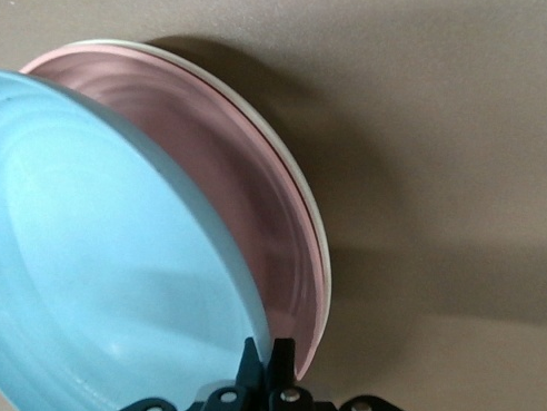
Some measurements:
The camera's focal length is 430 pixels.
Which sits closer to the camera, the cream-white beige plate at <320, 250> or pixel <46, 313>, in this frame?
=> the cream-white beige plate at <320, 250>
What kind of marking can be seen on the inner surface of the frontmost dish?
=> Faint concentric, curved rings
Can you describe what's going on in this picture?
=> Three round dishes in light blue, pink and cream overlap one another on the left, in front of a plain beige-brown surface. Black gripper fingers with visible screws reach in from the bottom edge, close to the blue dish's rim. Soft shadows fall across the surface to the right.
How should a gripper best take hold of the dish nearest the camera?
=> Pinch it by its rim
